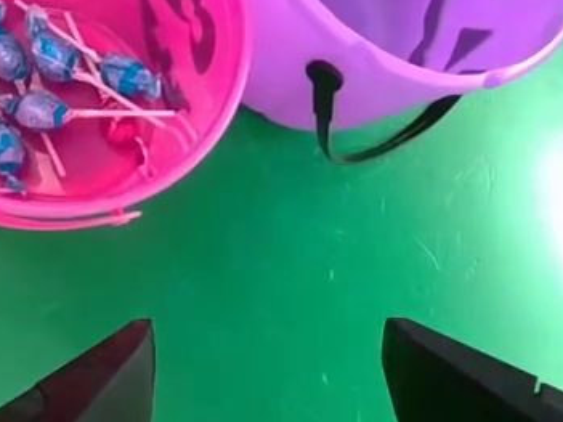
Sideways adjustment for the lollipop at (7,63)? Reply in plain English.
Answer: In the left-right direction, the lollipop at (7,63) is displaced from the claw by 12.0 centimeters left.
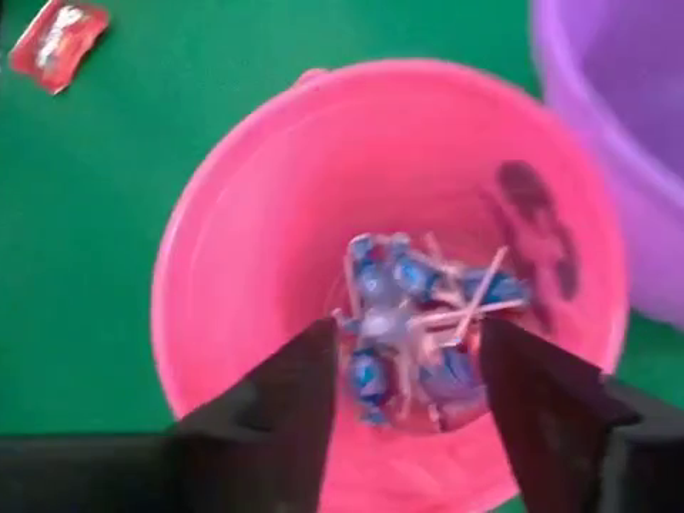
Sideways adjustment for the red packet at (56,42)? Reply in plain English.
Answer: In the left-right direction, the red packet at (56,42) is displaced from the claw by 27.7 centimeters left.
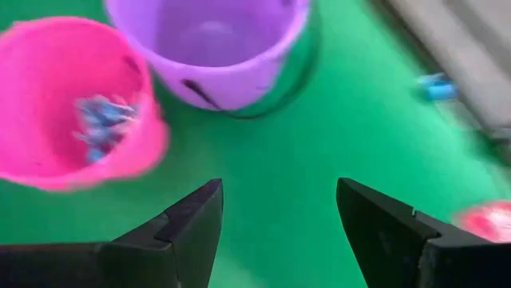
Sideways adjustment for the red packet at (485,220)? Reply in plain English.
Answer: In the left-right direction, the red packet at (485,220) is displaced from the claw by 27.0 centimeters right.
